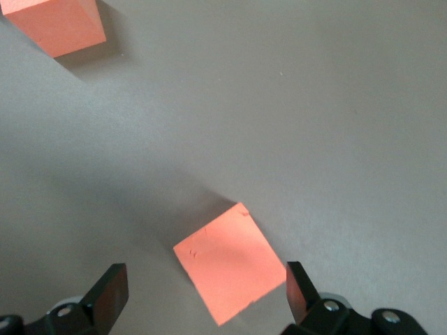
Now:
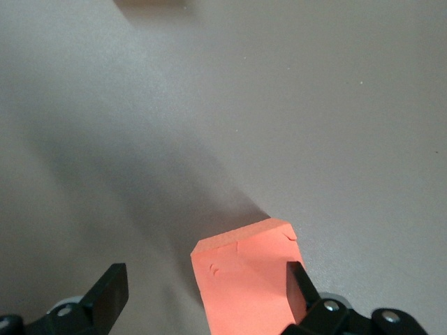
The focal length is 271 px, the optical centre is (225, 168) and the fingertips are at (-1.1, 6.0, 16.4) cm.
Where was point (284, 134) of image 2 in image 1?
[230, 133]
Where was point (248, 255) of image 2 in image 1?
[216, 235]
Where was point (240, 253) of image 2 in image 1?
[210, 236]
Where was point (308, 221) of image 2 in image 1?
[269, 197]
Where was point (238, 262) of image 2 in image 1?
[210, 243]
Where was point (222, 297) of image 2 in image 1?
[205, 272]
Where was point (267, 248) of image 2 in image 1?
[231, 227]
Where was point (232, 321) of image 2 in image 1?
[217, 288]
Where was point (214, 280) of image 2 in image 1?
[195, 261]
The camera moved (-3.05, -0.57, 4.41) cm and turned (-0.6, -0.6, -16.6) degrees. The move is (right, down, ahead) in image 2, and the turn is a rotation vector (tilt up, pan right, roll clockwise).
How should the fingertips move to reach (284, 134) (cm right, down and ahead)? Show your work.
Same point in image 1: (230, 133)
Lens distortion: small
With the camera's turn undone = (230, 133) rotated by (0.6, 0.6, 16.6) degrees = (243, 133)
Parallax in x = 243 − 284 = -41 px
Pixels from centre = 243 − 225 = 18 px
Depth = (focal length × move right − pixels from centre × move ahead) / parallax = (271 × (-3.05) − 18 × 4.41) / (-41) = (-826.55 − 79.38) / (-41) = -905.93 / (-41) = 22.1 cm
Right of the camera = (x − centre x) × depth / focal length = (284 − 225) × 22.1 / 271 = 4.8 cm
Down from the camera = (y − centre y) × depth / focal length = (134 − 168) × 22.1 / 271 = -2.8 cm
Offset = (right, down, depth) − fingertips = (4.8, -2.8, 22.1) − (-1.1, 6.0, 16.4) = (5.9, -8.8, 5.7) cm
Between the fingers? no
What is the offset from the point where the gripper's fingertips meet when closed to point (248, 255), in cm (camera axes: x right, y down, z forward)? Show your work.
Same point in image 1: (216, 235)
Lens distortion: small
With the camera's turn undone = (216, 235) rotated by (0.6, 0.6, 16.6) degrees = (201, 227)
Parallax in x = 201 − 248 = -47 px
Pixels from centre = 201 − 225 = -24 px
Depth = (focal length × move right − pixels from centre × move ahead) / parallax = (271 × (-3.05) − (-24) × 4.41) / (-47) = (-826.55 − (-105.84)) / (-47) = -720.71 / (-47) = 15.3 cm
Right of the camera = (x − centre x) × depth / focal length = (248 − 225) × 15.3 / 271 = 1.3 cm
Down from the camera = (y − centre y) × depth / focal length = (255 − 168) × 15.3 / 271 = 4.9 cm
Offset = (right, down, depth) − fingertips = (1.3, 4.9, 15.3) − (-1.1, 6.0, 16.4) = (2.4, -1.1, -1.1) cm
Between the fingers? maybe
